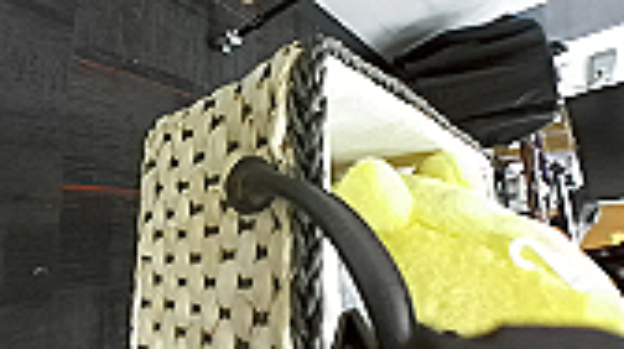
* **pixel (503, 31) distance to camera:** 1.43 meters.
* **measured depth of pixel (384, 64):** 2.03 meters.
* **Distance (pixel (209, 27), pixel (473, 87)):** 1.09 meters.
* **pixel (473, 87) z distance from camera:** 1.41 meters.
